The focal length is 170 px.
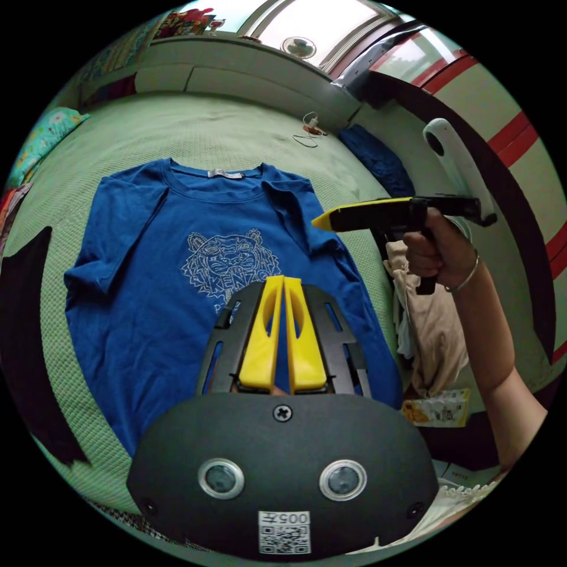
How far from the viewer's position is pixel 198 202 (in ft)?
0.997

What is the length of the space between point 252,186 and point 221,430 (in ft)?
1.550

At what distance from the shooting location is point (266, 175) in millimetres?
422

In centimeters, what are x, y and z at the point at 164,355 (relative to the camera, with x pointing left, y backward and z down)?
(18.6, -20.1, 10.1)

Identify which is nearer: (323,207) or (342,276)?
(342,276)

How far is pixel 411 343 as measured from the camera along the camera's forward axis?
14.77 inches

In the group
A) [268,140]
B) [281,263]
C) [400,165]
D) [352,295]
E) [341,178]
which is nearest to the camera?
[281,263]

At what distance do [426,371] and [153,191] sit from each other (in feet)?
2.600

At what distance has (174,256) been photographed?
0.830 feet

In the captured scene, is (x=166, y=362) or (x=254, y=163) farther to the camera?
(x=254, y=163)

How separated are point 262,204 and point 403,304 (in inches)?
18.83

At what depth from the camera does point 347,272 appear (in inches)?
16.65

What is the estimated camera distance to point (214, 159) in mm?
394

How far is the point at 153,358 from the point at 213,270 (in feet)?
0.599

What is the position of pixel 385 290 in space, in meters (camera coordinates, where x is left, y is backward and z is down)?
(-0.339, -0.506, 0.007)

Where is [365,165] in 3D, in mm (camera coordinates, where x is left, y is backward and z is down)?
(-787, -1273, -1229)

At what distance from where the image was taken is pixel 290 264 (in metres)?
0.369

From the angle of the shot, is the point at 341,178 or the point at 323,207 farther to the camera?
the point at 341,178

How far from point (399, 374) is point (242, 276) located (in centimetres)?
53.2

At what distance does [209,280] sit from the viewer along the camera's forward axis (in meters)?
0.275

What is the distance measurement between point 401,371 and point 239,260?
0.574 m

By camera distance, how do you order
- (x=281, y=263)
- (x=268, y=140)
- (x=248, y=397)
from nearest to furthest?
1. (x=248, y=397)
2. (x=281, y=263)
3. (x=268, y=140)

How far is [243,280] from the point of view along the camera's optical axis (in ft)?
0.998
